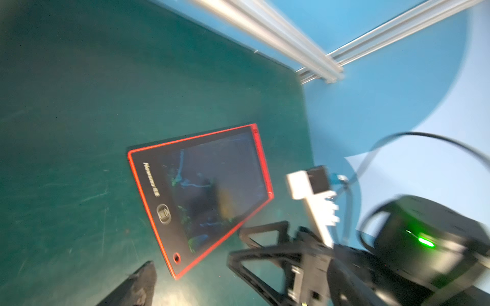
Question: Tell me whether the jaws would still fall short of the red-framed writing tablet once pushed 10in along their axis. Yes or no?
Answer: no

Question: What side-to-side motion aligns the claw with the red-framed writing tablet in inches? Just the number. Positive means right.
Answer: -2.1

